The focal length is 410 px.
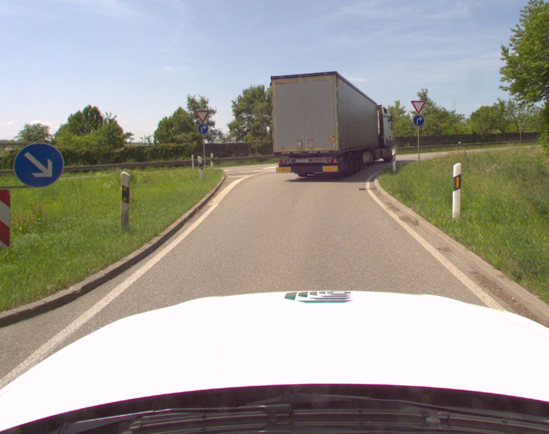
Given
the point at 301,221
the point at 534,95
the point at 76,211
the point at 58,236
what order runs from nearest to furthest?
1. the point at 58,236
2. the point at 301,221
3. the point at 76,211
4. the point at 534,95

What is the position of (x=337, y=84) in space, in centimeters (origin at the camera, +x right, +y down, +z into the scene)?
(231, -472, 1405)

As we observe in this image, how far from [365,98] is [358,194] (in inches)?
471

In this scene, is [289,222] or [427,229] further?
[289,222]

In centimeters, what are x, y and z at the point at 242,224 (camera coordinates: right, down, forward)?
(-56, 11, 772)

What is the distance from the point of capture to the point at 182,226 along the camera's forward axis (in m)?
7.70

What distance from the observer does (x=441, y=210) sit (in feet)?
25.4

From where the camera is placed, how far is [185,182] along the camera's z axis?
47.7ft

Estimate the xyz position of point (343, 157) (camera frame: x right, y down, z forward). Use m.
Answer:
(2.88, -2.40, 16.57)

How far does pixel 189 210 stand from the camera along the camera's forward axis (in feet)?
29.8

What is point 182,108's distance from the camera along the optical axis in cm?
5505

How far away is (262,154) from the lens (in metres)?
38.0

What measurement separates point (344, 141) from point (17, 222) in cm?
1081

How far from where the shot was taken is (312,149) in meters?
14.5

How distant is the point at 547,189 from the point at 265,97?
47302mm

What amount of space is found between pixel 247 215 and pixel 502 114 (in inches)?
2850

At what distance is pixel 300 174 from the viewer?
17264 mm

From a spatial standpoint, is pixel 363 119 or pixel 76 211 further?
pixel 363 119

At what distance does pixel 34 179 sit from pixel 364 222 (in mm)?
5175

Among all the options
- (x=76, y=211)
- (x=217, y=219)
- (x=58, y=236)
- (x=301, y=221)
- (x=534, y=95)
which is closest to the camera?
(x=58, y=236)

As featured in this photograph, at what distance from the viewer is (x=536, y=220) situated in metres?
6.25

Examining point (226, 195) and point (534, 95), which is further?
point (534, 95)

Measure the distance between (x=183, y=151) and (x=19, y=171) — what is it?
3006 cm
